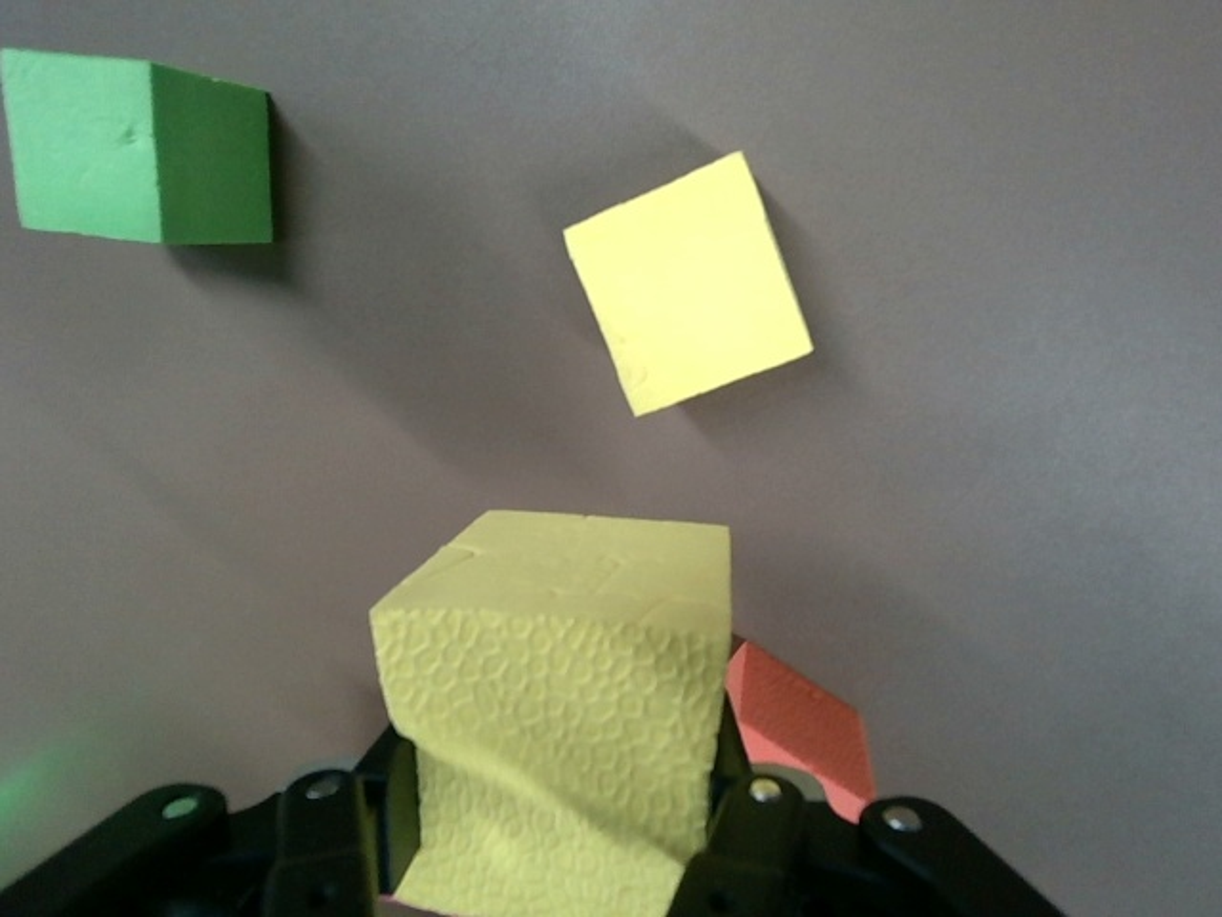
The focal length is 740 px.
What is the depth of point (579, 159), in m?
0.277
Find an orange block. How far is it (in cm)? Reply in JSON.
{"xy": [795, 725], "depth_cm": 28.2}
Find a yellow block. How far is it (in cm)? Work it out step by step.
Pixel: (680, 268)
Edge pixels: (652, 191), (726, 382)
Size in the image = √((726 − 652)² + (382 − 191)²) = 205 px
Real size ≈ 6.1 cm
Depth = focal length × real size / size in the image = 740 × 6.1 / 205 = 22.0 cm
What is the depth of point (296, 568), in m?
0.358
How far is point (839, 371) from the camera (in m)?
0.279
